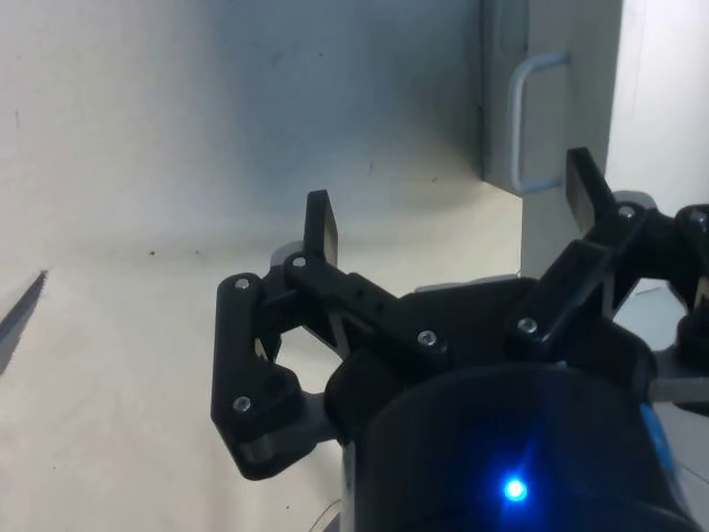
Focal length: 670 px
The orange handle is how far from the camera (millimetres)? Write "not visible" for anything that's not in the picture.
not visible
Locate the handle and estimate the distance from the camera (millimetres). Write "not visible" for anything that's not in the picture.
<516, 124>, 336 mm
